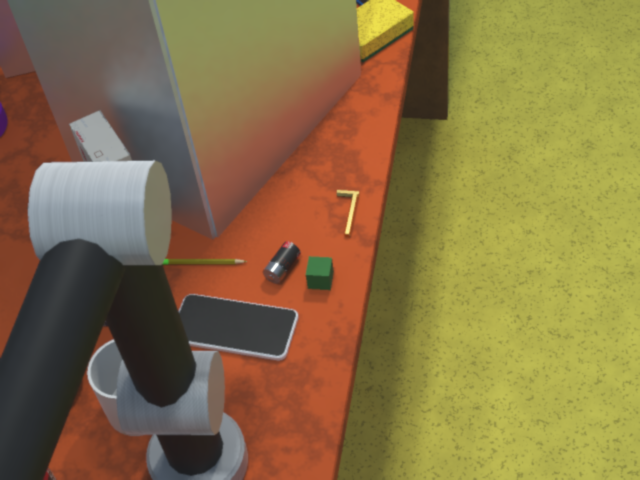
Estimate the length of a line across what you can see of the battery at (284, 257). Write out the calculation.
Real size ≈ 5.5 cm
Opposite edges: (268, 280), (294, 245)
Size in the image = √((294 - 268)² + (280 - 245)²) = 44 px
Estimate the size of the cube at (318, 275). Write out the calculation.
Real size ≈ 3.9 cm
Opposite edges: (318, 289), (320, 257)
Size in the image = √((320 - 318)² + (289 - 257)²) = 32 px
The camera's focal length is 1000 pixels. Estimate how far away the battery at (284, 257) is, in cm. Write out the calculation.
Depth = focal length · real size / size in the image = 1000 · 5.5 / 44 = 125.0 cm
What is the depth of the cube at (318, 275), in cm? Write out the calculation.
Depth = focal length · real size / size in the image = 1000 · 3.9 / 32 = 121.9 cm
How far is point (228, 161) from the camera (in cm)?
125.7
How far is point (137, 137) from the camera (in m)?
1.227
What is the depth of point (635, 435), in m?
1.799
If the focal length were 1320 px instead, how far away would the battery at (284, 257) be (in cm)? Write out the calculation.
Depth = focal length · real size / size in the image = 1320 · 5.5 / 44 = 165.0 cm
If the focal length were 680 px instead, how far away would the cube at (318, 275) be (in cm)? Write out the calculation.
Depth = focal length · real size / size in the image = 680 · 3.9 / 32 = 82.9 cm
